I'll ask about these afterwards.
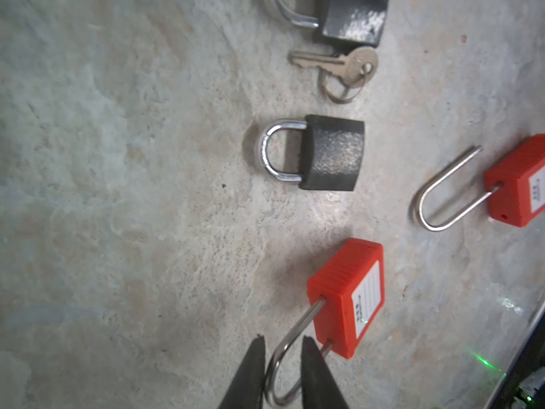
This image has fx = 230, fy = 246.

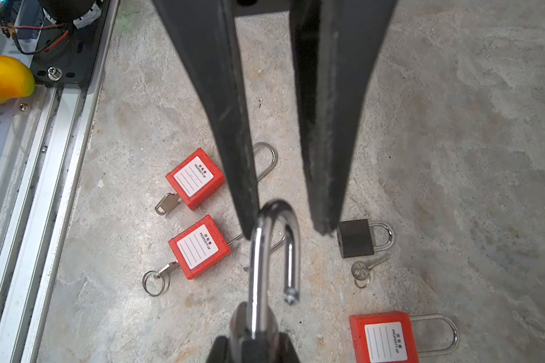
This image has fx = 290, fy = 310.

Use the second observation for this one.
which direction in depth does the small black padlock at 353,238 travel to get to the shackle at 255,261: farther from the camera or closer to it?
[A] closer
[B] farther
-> A
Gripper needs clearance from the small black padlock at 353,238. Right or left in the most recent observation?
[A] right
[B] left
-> B
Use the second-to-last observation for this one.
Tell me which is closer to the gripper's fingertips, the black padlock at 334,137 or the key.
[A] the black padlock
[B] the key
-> A
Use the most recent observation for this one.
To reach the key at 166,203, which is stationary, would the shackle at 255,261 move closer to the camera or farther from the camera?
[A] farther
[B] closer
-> A
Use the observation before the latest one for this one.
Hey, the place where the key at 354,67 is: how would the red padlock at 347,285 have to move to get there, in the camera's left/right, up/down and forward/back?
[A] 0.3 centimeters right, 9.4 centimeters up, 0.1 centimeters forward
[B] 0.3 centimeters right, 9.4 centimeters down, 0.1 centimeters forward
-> A
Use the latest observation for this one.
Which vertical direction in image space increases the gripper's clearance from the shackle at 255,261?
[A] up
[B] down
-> B
